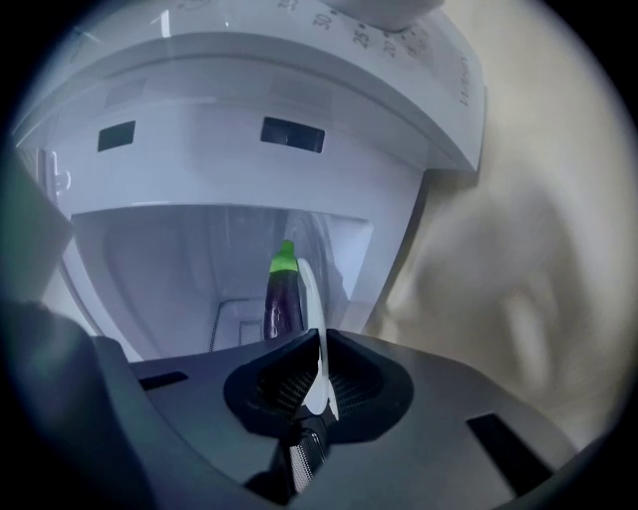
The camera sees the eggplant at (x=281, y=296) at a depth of 14.1 centimetres.
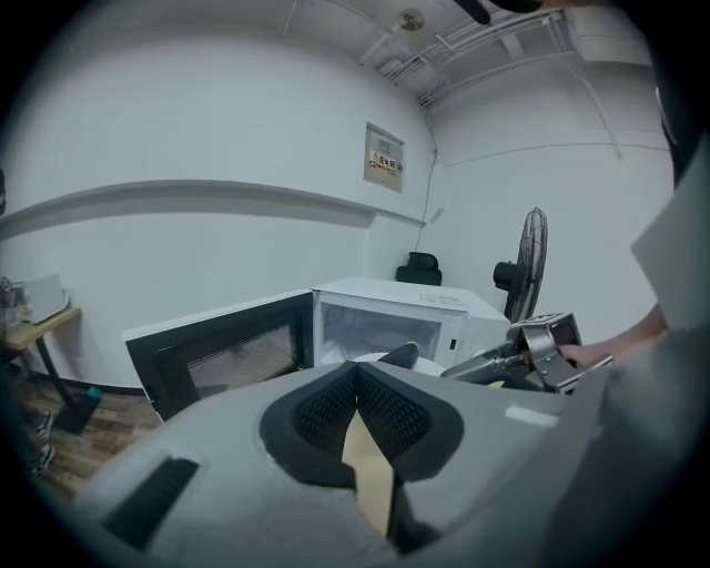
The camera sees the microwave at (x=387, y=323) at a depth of 62.8 centimetres.
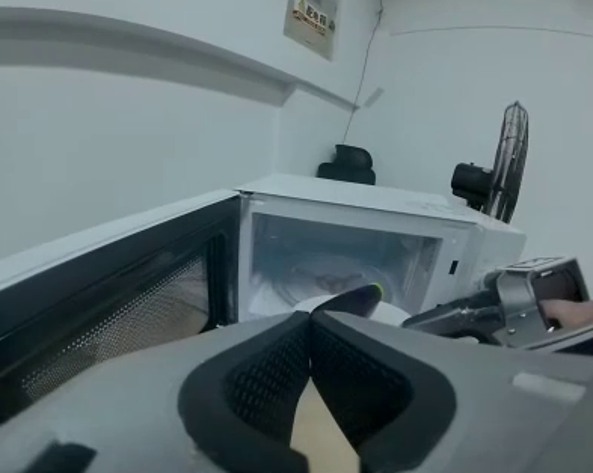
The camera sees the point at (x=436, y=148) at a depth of 133.6 centimetres.
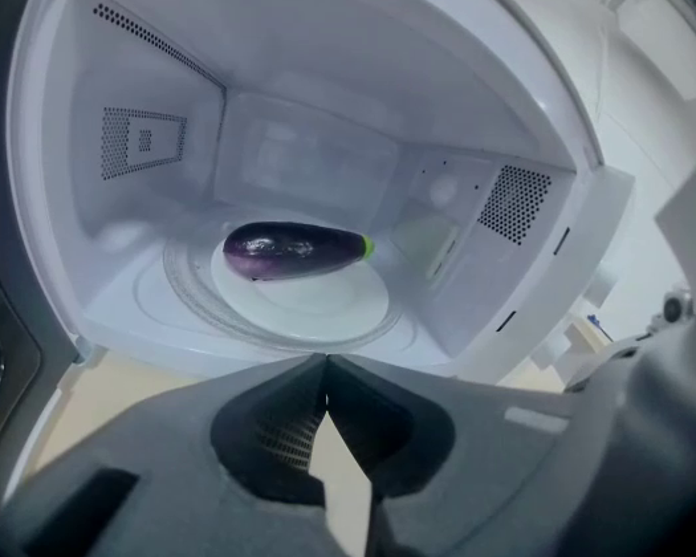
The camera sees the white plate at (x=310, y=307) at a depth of 15.7 centimetres.
